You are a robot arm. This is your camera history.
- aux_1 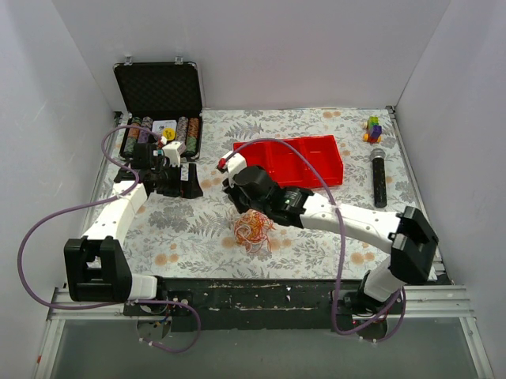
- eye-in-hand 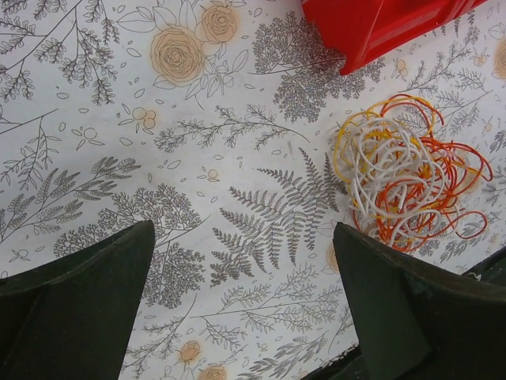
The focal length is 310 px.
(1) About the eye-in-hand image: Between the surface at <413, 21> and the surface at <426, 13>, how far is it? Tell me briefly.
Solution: Just about 0.5 inches.
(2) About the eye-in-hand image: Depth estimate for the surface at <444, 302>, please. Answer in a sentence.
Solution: The camera is 2.7 inches from the surface at <444, 302>.
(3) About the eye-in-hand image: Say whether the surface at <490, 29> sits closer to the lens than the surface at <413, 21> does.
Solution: No.
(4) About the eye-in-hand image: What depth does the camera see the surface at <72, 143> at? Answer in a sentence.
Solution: I'd say 8.5 inches.
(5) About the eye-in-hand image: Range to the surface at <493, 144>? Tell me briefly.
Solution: Looks like 14.3 inches.
